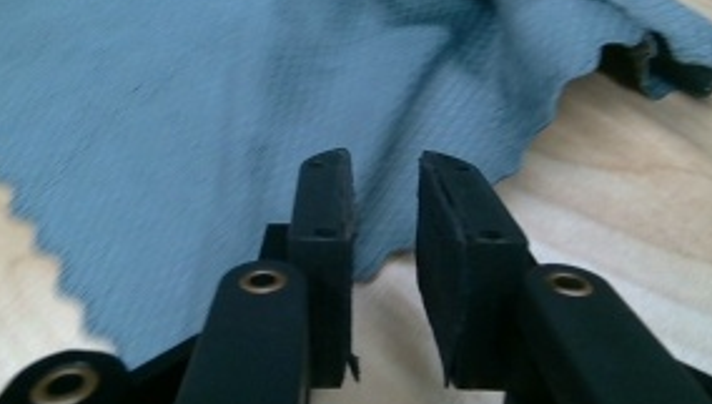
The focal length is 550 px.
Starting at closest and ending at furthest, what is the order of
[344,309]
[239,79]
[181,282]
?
[344,309] < [181,282] < [239,79]

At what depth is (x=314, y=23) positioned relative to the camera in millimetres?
163

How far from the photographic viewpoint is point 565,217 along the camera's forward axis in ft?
0.44

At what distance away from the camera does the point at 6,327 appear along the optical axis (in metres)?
0.12

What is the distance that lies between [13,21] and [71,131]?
0.05 m

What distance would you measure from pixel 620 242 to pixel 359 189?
0.208 feet

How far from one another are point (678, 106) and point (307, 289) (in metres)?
0.13

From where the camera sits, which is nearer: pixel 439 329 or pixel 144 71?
pixel 439 329

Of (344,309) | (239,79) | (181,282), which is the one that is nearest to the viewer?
(344,309)

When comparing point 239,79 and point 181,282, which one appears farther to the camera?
point 239,79

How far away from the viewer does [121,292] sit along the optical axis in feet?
0.42

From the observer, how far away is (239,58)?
0.519 feet

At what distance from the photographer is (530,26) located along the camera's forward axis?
0.422 feet

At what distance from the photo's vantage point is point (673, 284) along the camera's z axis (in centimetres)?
12.6

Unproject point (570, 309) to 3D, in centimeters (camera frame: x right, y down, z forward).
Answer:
(2.5, 1.3, 6.6)

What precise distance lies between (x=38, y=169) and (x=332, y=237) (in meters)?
0.11

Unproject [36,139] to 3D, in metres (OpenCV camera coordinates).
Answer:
(-0.089, -0.018, 0.148)

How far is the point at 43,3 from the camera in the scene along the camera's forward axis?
0.568 ft

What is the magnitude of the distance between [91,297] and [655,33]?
14.8 cm

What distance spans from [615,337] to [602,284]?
11mm

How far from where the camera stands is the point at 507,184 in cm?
13.9

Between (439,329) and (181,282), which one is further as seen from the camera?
(181,282)

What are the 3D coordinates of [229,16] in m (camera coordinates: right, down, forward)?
(-0.040, -0.058, 0.167)
